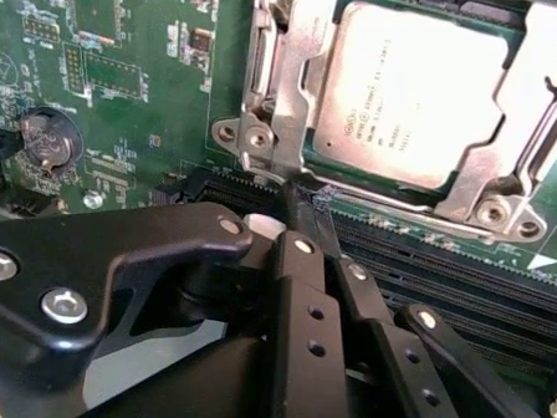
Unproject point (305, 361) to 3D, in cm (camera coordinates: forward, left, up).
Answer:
(7.6, -0.4, -2.4)

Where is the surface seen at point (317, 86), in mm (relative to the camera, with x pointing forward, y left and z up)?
(132, -10, 32)

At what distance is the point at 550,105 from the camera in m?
0.119

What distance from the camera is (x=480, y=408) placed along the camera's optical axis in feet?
0.317

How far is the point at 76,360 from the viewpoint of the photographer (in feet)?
0.218

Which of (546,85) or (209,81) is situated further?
(209,81)

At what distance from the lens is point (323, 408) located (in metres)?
0.068

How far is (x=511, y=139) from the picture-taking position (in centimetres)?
12.5

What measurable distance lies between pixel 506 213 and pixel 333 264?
0.165 ft

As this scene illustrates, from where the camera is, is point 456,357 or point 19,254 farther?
point 456,357

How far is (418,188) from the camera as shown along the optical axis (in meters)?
0.142

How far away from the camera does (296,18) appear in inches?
4.86

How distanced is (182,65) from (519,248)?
11.4 cm

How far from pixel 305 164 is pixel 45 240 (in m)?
0.085

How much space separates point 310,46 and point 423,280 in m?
0.083

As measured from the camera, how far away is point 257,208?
0.166m
